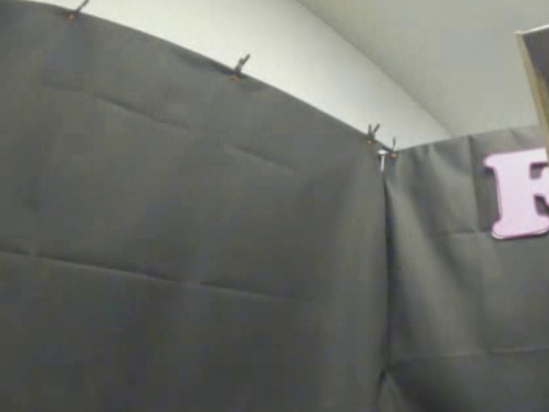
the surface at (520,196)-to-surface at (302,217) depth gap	223 mm
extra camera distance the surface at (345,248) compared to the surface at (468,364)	385 mm
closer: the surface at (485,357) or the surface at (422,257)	the surface at (485,357)
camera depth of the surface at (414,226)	1238 mm
